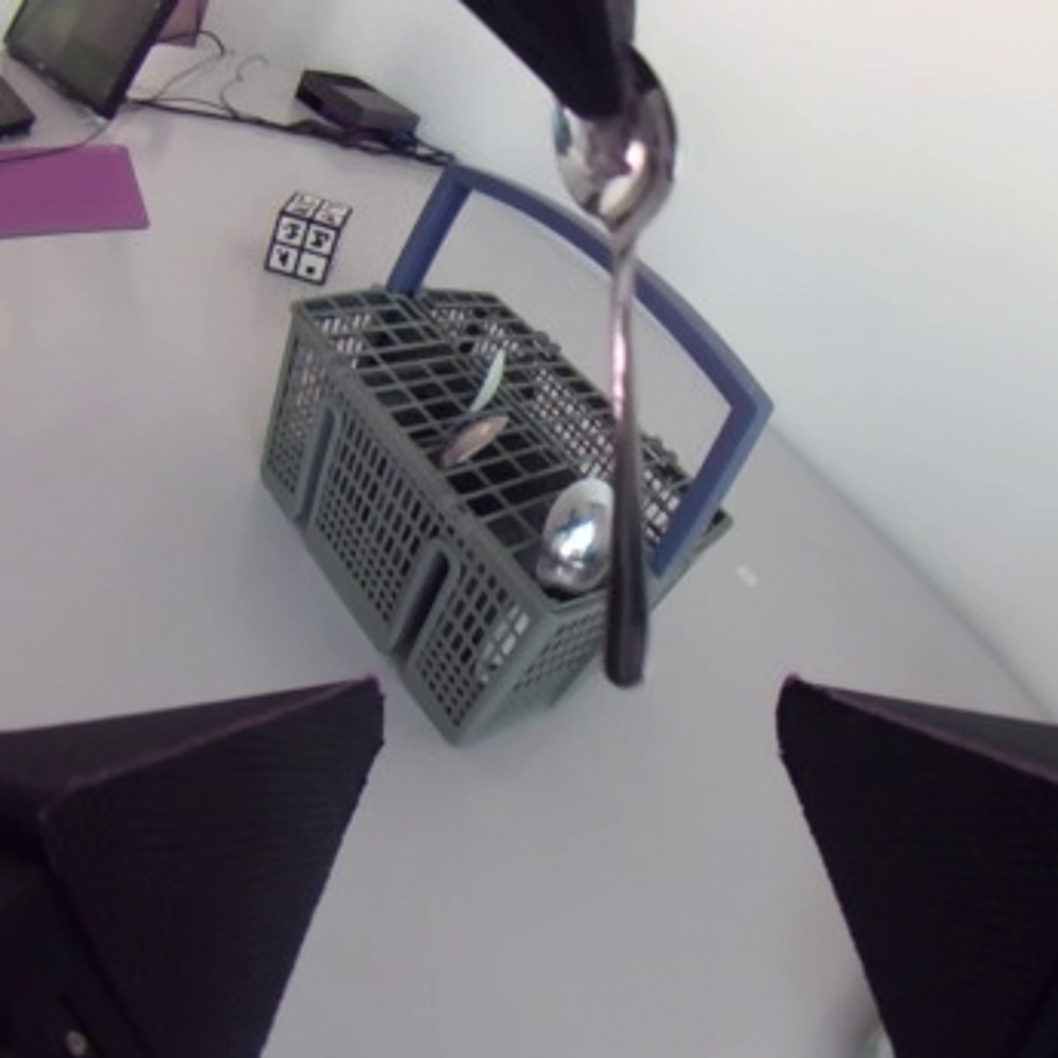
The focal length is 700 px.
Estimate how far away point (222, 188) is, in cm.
63.8
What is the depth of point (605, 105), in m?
0.121
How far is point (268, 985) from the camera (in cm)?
6.8
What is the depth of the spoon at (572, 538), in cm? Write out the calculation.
Physical span ≈ 4.3 cm
Opposite edges: (570, 593), (576, 483)
Span in the image = √((576 − 570)² + (593 − 483)²) = 110 px
Distance = focal length × physical span / span in the image = 700 × 4.3 / 110 = 27.4 cm
